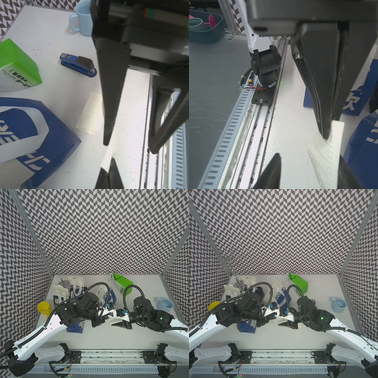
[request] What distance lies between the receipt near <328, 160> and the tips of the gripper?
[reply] Around 0.8 inches to the receipt near <328, 160>.
